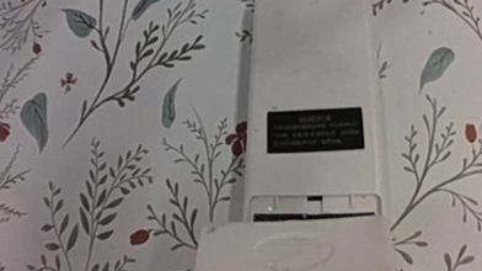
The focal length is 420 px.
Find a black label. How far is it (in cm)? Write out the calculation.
Position in the image: (323, 129)
Endpoints: (267, 133), (362, 128)
Span in pixels = sqrt((362 - 267)^2 + (133 - 128)^2) = 95 px
Real span ≈ 3.6 cm
Depth = focal length * real span / span in pixels = 420 * 3.6 / 95 = 15.9 cm
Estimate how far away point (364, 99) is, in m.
0.16
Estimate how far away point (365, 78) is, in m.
0.17
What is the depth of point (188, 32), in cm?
20.7
